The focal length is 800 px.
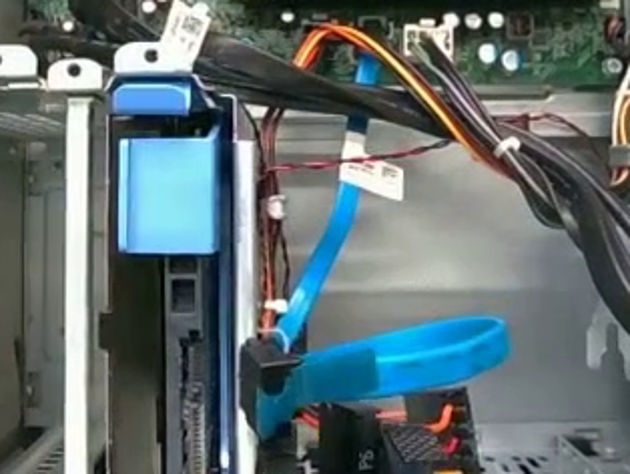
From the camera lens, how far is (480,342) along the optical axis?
7.73 inches

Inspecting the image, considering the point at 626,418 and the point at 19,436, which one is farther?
the point at 626,418

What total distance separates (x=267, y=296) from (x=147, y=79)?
10.3 cm

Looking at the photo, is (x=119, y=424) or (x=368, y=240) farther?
(x=368, y=240)

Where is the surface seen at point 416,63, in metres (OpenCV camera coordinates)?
(0.036, -0.062, 0.281)

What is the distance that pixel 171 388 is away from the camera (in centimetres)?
18.7

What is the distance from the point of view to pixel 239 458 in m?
0.19

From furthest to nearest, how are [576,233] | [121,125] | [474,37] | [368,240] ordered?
[368,240] > [474,37] > [576,233] > [121,125]

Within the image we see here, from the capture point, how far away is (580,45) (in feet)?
1.05

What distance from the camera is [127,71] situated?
17.6 centimetres

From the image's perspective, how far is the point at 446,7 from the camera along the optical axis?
312 millimetres

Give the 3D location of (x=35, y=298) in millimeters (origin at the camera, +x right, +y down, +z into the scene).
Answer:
(-117, 25, 332)

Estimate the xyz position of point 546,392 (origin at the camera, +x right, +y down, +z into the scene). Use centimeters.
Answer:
(9.7, 6.5, 34.5)

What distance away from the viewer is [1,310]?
30.1 centimetres

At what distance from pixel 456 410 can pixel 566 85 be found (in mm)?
175

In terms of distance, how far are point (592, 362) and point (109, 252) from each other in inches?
7.06

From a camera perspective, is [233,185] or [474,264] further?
[474,264]

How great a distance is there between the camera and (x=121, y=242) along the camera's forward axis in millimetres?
178

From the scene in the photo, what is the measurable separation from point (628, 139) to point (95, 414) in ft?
0.71

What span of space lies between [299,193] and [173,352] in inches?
6.18

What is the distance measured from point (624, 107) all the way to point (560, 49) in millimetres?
37

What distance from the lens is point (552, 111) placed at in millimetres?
326

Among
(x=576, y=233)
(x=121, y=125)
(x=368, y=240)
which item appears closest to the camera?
(x=121, y=125)
